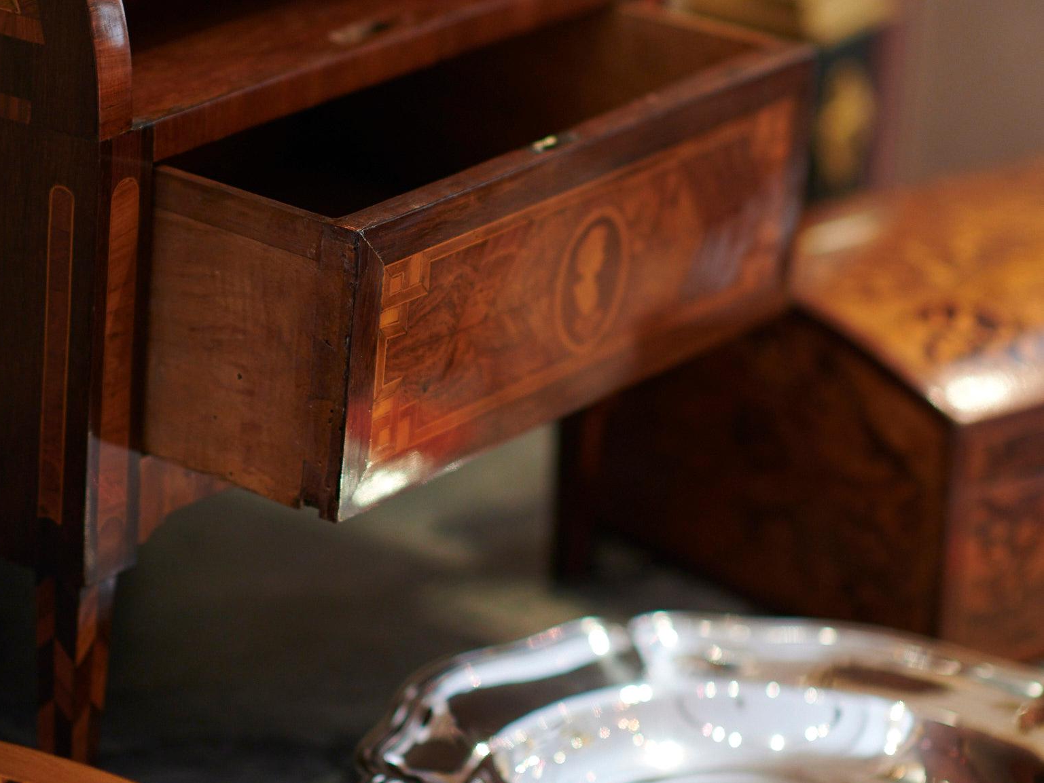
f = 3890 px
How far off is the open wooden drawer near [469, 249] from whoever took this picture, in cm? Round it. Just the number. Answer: 157
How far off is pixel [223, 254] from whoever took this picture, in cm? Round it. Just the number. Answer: 154
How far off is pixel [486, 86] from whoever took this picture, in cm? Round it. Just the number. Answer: 182
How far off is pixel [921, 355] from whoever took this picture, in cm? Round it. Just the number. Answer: 182
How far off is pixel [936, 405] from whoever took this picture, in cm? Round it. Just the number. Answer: 179
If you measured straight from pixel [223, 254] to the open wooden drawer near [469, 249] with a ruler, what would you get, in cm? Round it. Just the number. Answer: 10
